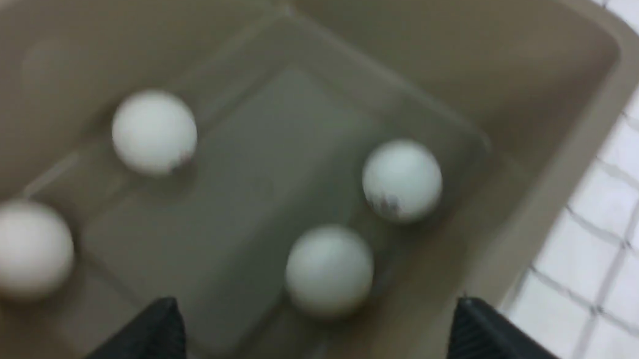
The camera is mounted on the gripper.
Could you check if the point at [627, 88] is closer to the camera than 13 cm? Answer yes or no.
No.
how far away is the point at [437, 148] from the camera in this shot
32.8 cm.
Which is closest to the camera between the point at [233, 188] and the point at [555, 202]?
The point at [555, 202].
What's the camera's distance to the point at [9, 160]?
26.4 cm.
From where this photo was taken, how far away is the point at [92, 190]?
27.9 cm.
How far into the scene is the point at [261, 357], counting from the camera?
24.8 cm.
